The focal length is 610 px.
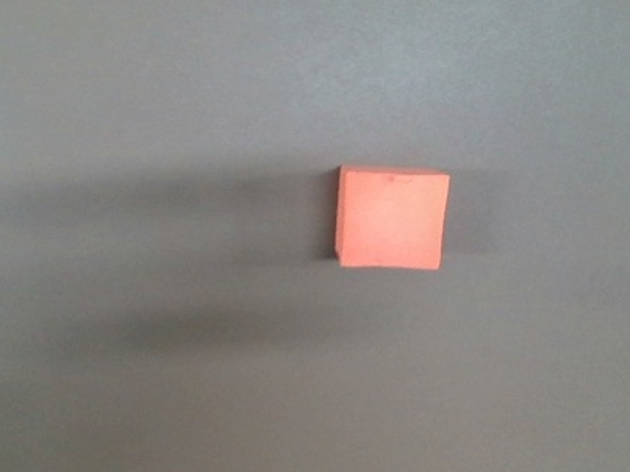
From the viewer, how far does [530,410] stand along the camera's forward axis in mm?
458

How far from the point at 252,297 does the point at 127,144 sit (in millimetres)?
139

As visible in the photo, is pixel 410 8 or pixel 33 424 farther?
pixel 33 424

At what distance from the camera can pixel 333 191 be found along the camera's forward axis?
0.427 meters

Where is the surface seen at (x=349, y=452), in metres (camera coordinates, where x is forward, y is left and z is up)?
(0.463, -0.027, -0.170)

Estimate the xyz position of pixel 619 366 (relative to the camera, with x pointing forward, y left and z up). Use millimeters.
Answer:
(453, -228, -98)

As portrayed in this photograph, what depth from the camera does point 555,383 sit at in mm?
455

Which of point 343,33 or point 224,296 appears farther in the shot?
point 224,296

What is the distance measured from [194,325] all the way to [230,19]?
8.43 inches

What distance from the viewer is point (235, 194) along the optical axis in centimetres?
42.6

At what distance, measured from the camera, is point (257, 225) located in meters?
0.430

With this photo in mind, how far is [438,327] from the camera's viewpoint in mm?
446

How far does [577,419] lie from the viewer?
0.461 m

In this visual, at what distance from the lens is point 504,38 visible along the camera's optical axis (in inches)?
16.10

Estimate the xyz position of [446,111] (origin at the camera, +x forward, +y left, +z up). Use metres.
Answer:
(0.417, -0.088, 0.083)

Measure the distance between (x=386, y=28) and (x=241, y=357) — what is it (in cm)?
25.1

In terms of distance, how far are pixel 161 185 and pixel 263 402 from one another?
179 mm

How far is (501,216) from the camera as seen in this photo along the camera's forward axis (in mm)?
431

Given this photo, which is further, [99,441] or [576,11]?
[99,441]

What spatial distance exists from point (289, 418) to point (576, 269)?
0.778 ft

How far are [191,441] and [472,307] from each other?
0.239m
